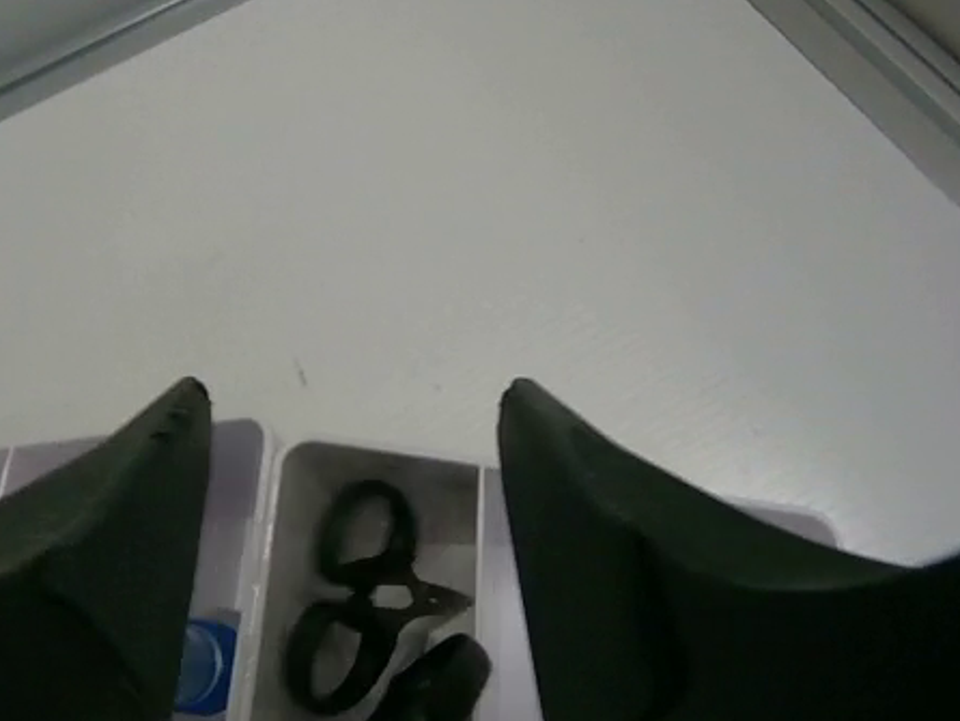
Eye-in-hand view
[request] Coming at the blue-capped bottle near (209, 661) from the same side as the scissors near (360, 597): is that the left or right in the camera image?
[A] left
[B] right
[reply] B
[request] To carry the scissors near (360, 597) over to the blue-capped bottle near (209, 661), should the arm head toward the left side of the frame?
[A] yes
[B] no
[reply] A
